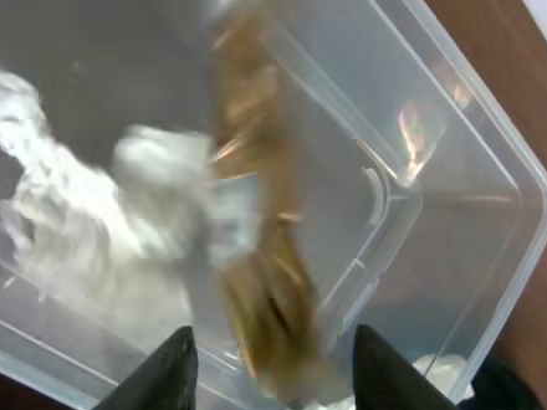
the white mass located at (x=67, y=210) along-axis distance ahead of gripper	112mm.
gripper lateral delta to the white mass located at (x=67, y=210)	Left 107mm.
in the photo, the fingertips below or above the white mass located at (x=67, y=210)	Below.
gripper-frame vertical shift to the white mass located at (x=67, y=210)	Down 21mm.
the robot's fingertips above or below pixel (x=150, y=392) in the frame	Above.
